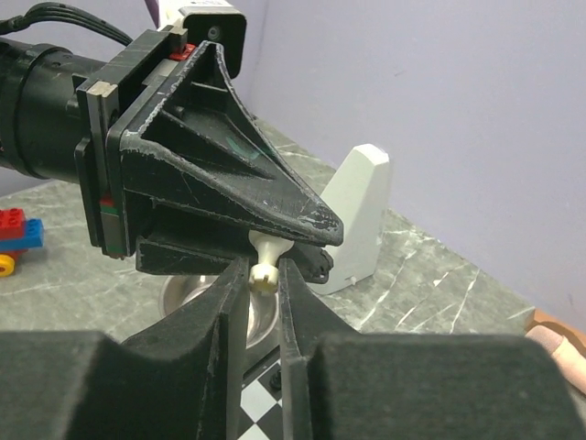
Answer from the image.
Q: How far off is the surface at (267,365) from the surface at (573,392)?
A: ~39.5 centimetres
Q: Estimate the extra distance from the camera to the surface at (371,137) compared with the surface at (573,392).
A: ~20.0 centimetres
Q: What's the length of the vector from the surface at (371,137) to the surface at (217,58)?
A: ~56.1 centimetres
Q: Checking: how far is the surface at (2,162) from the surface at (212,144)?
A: ~9.7 centimetres
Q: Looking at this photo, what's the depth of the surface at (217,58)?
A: ~18.5 centimetres
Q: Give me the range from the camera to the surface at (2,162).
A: ~16.7 centimetres
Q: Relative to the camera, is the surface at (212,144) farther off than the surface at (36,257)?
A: No
